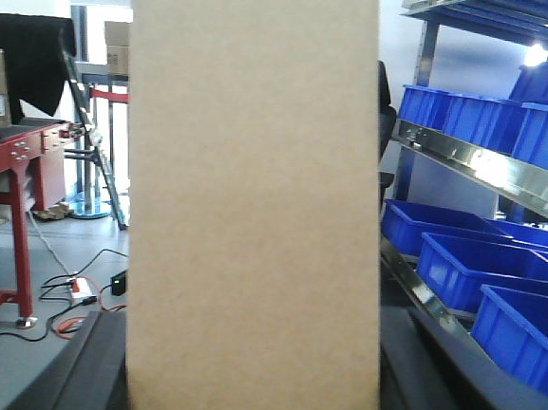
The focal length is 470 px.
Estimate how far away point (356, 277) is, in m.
0.08
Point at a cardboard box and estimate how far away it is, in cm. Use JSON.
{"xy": [255, 208], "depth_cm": 8.2}
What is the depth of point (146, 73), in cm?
8.3
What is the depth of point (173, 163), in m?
0.08
